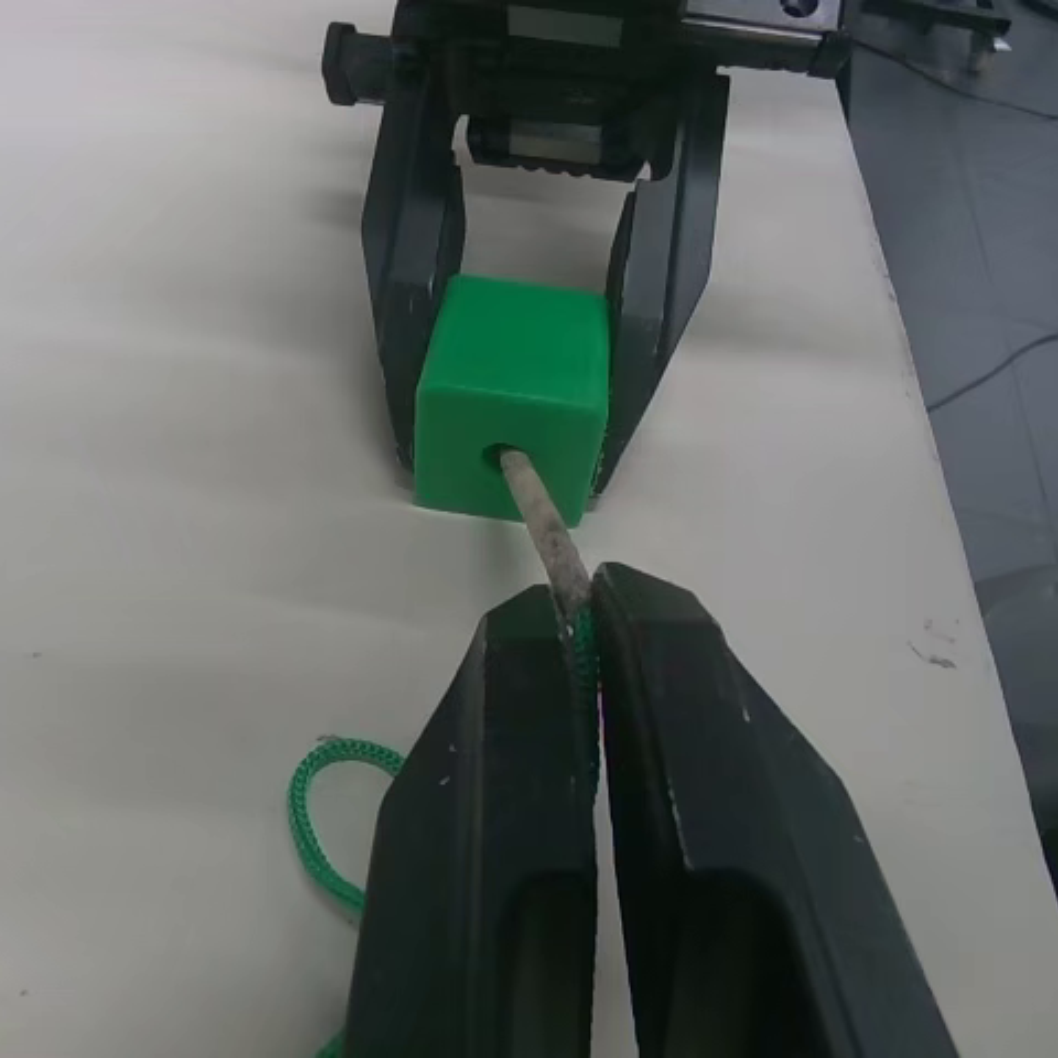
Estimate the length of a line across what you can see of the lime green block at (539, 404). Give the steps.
Physical size ≈ 2.8 cm
Edge pixels: (420, 387), (605, 414)
Size in pixels = √((605 - 420)² + (414 - 387)²) = 187 px
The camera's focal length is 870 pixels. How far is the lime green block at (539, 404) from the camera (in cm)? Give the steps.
Depth = focal length · physical size / size in pixels = 870 · 2.8 / 187 = 13.0 cm
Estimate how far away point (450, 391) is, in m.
0.131
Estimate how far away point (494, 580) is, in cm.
14.3
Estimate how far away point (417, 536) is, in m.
0.147
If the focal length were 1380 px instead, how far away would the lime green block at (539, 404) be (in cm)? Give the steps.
Depth = focal length · physical size / size in pixels = 1380 · 2.8 / 187 = 20.7 cm
